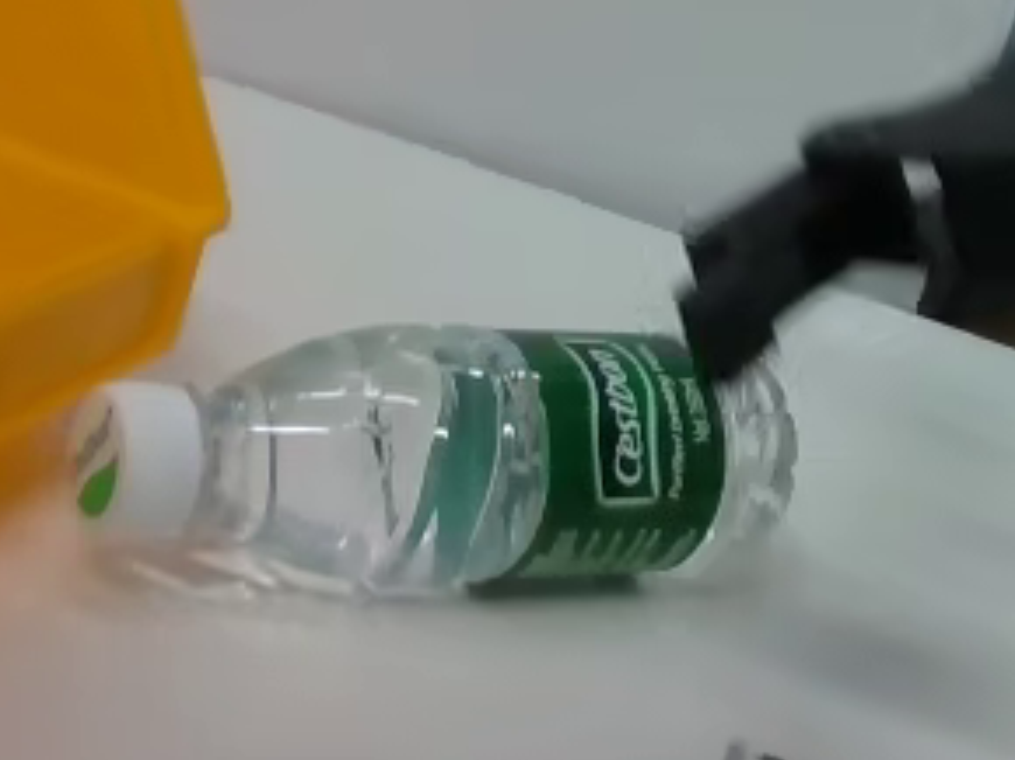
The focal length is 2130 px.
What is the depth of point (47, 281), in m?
0.46
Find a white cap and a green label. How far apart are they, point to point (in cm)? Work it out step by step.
White cap: pixel (138, 432), depth ≈ 44.3 cm
Green label: pixel (635, 432), depth ≈ 50.6 cm
Difference across the image ≈ 10.2 cm
Depth difference = 50.6 - 44.3 = 6.3 cm
Distance = √(difference across the image² + depth difference²) = √(10.2² + 6.3²) = 12.0 cm
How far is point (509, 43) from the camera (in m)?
0.88
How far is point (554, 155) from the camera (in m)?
0.88
